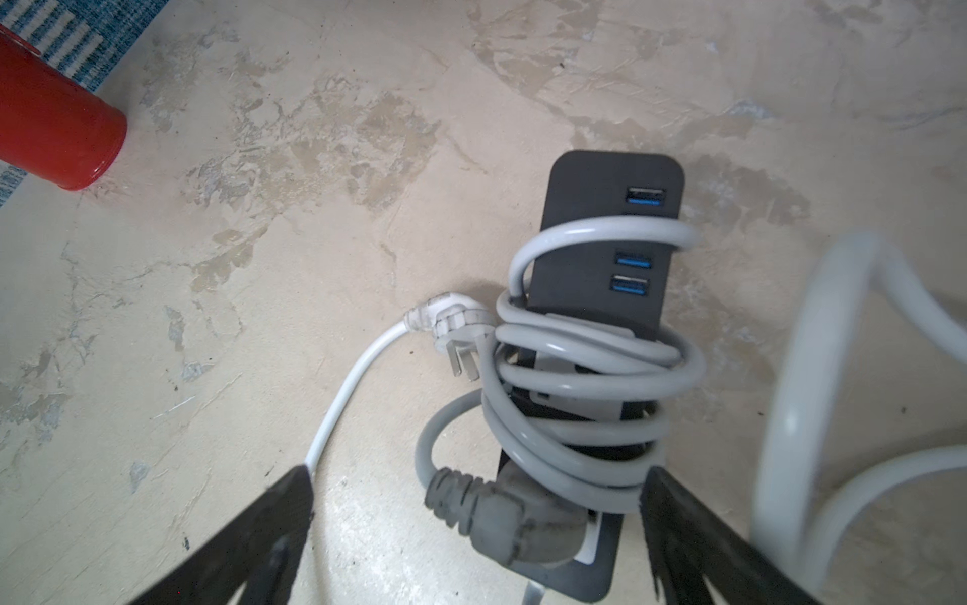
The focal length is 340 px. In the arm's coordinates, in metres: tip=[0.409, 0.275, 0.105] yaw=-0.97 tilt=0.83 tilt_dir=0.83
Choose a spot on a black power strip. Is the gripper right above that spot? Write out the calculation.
Black power strip: pixel (602, 282)
Where the gripper would land: (488, 487)
Error right in the picture ~ 0.041 m
Error up in the picture ~ 0.065 m
Picture right, in the arm's axes = (cos(yaw), sin(yaw)) = (cos(-0.97), sin(-0.97)) = (0.565, -0.825)
Picture up, in the arm's axes = (-sin(yaw), cos(yaw)) = (0.825, 0.565)
Move = error right * picture right + error up * picture up = 0.041 * (0.565, -0.825) + 0.065 * (0.825, 0.565) = (0.077, 0.003) m
Goal = tip + move = (0.409, 0.275) + (0.077, 0.003) = (0.486, 0.278) m
Distance to move = sqrt(0.077**2 + 0.003**2) = 0.077 m
Lined up (within 0.02 m)? 0.077 >= 0.02, so no
